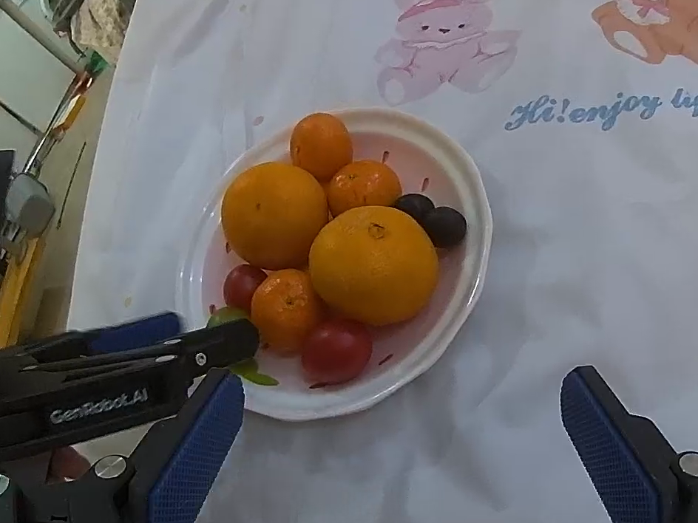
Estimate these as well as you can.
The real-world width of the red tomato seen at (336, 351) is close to 3 centimeters.
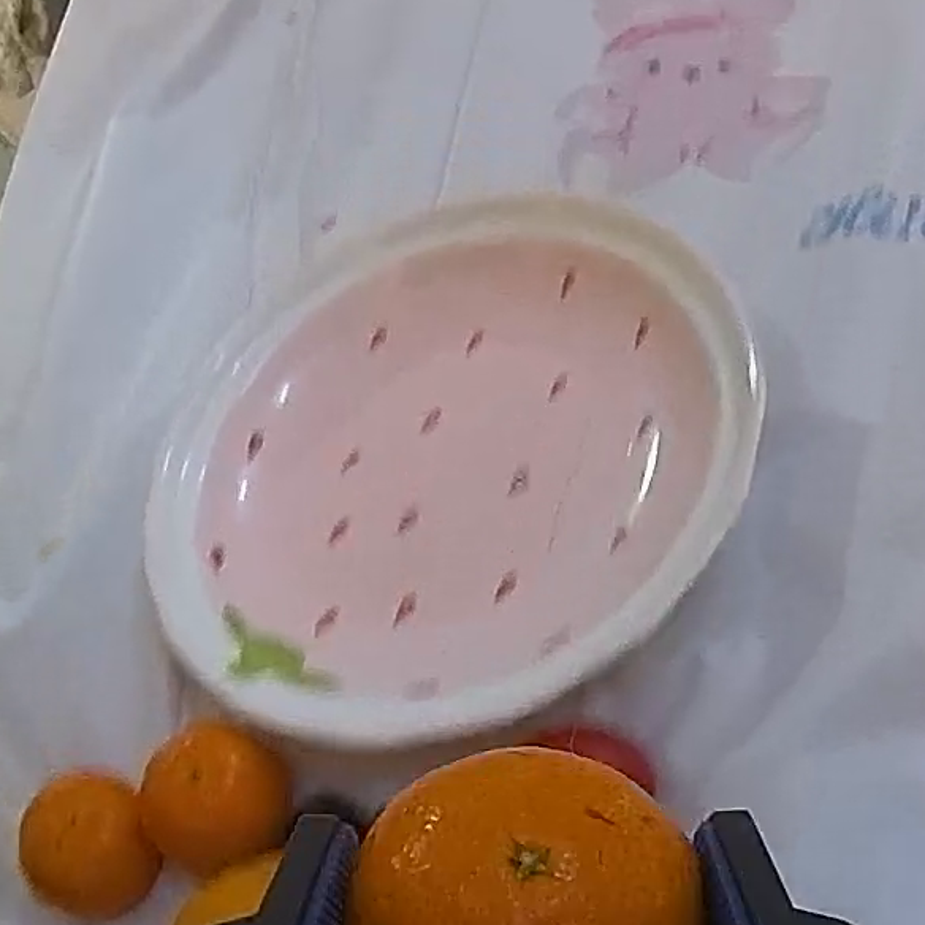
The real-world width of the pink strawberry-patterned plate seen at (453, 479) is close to 20 centimeters.
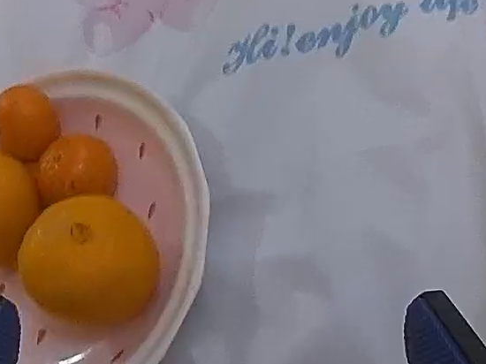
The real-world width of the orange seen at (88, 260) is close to 6 centimeters.
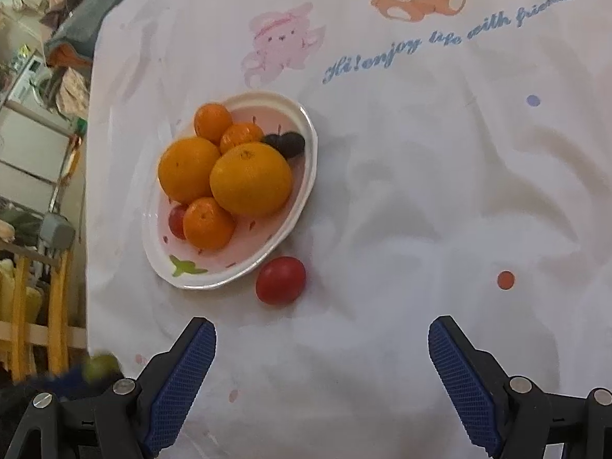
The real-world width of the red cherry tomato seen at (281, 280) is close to 4 centimeters.
